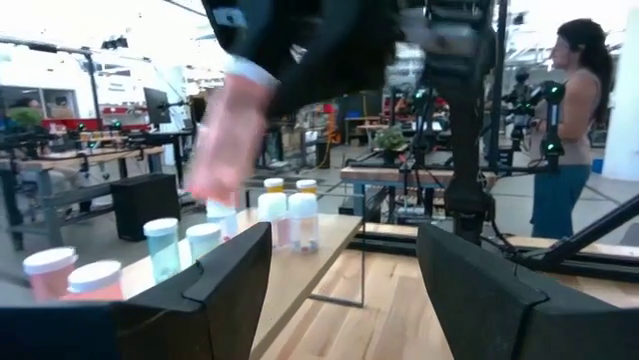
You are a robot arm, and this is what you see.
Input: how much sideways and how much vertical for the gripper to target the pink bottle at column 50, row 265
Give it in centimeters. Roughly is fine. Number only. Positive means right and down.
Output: -19, 7
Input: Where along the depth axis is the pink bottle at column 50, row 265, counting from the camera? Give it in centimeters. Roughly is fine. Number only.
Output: 21
